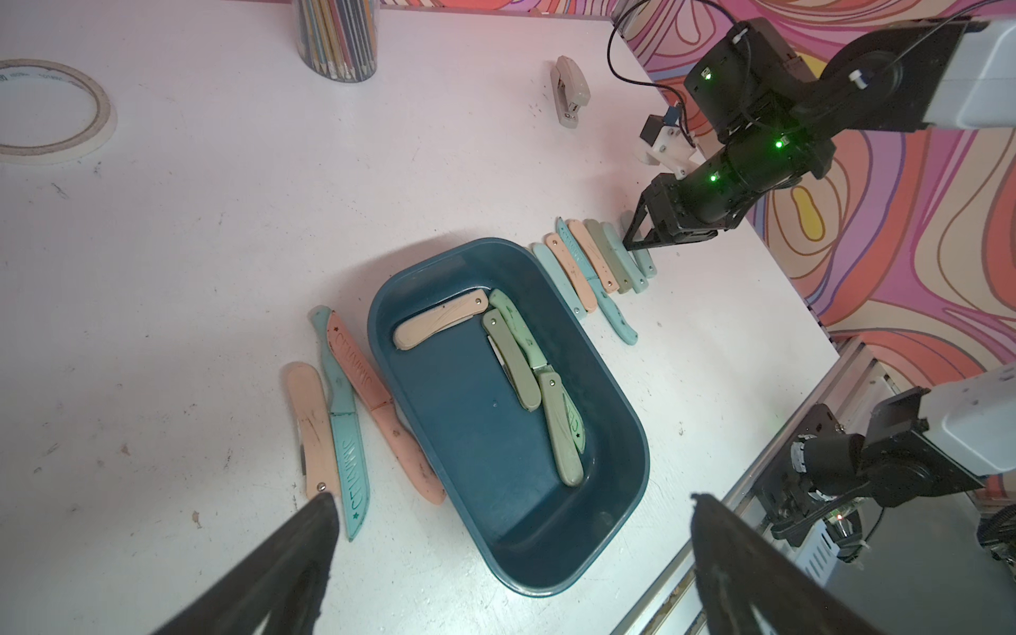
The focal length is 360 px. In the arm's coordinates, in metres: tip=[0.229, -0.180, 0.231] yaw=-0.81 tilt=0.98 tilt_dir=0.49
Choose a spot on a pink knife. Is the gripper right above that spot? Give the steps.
Pink knife: pixel (354, 360)
Where the gripper would land: (405, 504)
Gap right in the image ~ -0.053 m
Gap up in the image ~ 0.098 m
Image right, in the arm's axes = (cos(yaw), sin(yaw)) = (cos(-0.81), sin(-0.81)) = (0.689, -0.724)
Image up, in the arm's axes = (-sin(yaw), cos(yaw)) = (0.724, 0.689)
Move = gap right * image right + gap up * image up = -0.053 * (0.689, -0.724) + 0.098 * (0.724, 0.689) = (0.034, 0.106) m
Goal = tip + move = (0.229, -0.180) + (0.034, 0.106) = (0.263, -0.074) m
Distance to move = sqrt(0.034**2 + 0.106**2) = 0.111 m
Lined up (within 0.02 m)? 0.111 >= 0.02, so no
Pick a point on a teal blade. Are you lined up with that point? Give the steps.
Teal blade: pixel (350, 467)
Where the gripper would land: (405, 504)
Gap right in the image ~ -0.044 m
Gap up in the image ~ 0.024 m
Image right, in the arm's axes = (cos(yaw), sin(yaw)) = (cos(-0.81), sin(-0.81)) = (0.689, -0.724)
Image up, in the arm's axes = (-sin(yaw), cos(yaw)) = (0.724, 0.689)
Move = gap right * image right + gap up * image up = -0.044 * (0.689, -0.724) + 0.024 * (0.724, 0.689) = (-0.013, 0.048) m
Goal = tip + move = (0.229, -0.180) + (-0.013, 0.048) = (0.216, -0.132) m
Distance to move = sqrt((-0.013)**2 + 0.048**2) = 0.050 m
Lined up (within 0.02 m)? 0.050 >= 0.02, so no
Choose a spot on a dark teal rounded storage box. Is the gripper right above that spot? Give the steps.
Dark teal rounded storage box: pixel (473, 440)
Where the gripper would land: (405, 504)
Gap right in the image ~ 0.051 m
Gap up in the image ~ 0.047 m
Image right, in the arm's axes = (cos(yaw), sin(yaw)) = (cos(-0.81), sin(-0.81)) = (0.689, -0.724)
Image up, in the arm's axes = (-sin(yaw), cos(yaw)) = (0.724, 0.689)
Move = gap right * image right + gap up * image up = 0.051 * (0.689, -0.724) + 0.047 * (0.724, 0.689) = (0.069, -0.005) m
Goal = tip + move = (0.229, -0.180) + (0.069, -0.005) = (0.298, -0.185) m
Distance to move = sqrt(0.069**2 + (-0.005)**2) = 0.069 m
Lined up (within 0.02 m)? 0.069 >= 0.02, so no
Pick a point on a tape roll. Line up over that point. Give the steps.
Tape roll: pixel (105, 110)
Where the gripper would land: (405, 504)
Gap right in the image ~ -0.276 m
Gap up in the image ~ 0.274 m
Image right, in the arm's axes = (cos(yaw), sin(yaw)) = (cos(-0.81), sin(-0.81)) = (0.689, -0.724)
Image up, in the arm's axes = (-sin(yaw), cos(yaw)) = (0.724, 0.689)
Move = gap right * image right + gap up * image up = -0.276 * (0.689, -0.724) + 0.274 * (0.724, 0.689) = (0.008, 0.389) m
Goal = tip + move = (0.229, -0.180) + (0.008, 0.389) = (0.237, 0.209) m
Distance to move = sqrt(0.008**2 + 0.389**2) = 0.389 m
Lined up to begin with (within 0.02 m)? 0.389 >= 0.02, so no
